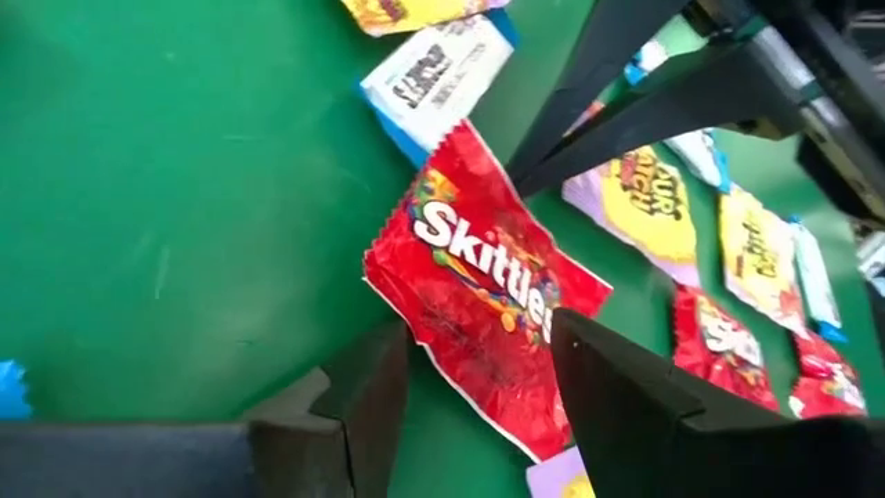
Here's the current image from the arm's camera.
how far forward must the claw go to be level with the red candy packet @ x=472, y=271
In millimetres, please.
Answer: 8
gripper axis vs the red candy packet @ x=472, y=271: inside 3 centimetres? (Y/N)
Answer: Y.
